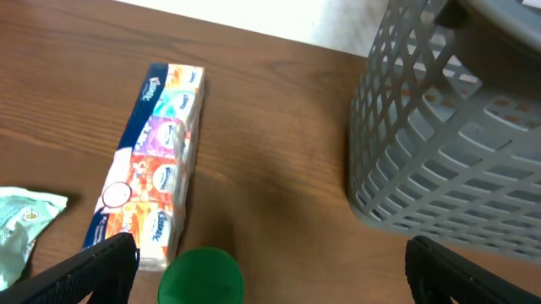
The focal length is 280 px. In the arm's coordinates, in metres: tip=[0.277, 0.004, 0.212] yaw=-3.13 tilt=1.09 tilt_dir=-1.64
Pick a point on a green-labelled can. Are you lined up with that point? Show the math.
Green-labelled can: pixel (201, 279)
Spot straight below the gripper: below the image
Offset right in the image ≈ -0.031 m
Offset up in the image ≈ 0.015 m
Image right, in the arm's axes = (cos(yaw), sin(yaw)) = (cos(-3.13), sin(-3.13)) = (-1.000, -0.012)
Image up, in the arm's axes = (-sin(yaw), cos(yaw)) = (0.012, -1.000)
Move = offset right × image right + offset up × image up = -0.031 × (-1.000, -0.012) + 0.015 × (0.012, -1.000) = (0.031, -0.015) m
Target = tip + move = (0.277, 0.004) + (0.031, -0.015) = (0.308, -0.011) m
Distance to move = √(0.031² + (-0.015)²) = 0.034 m
Lined up (within 0.02 m)? 0.034 ≥ 0.02, so no
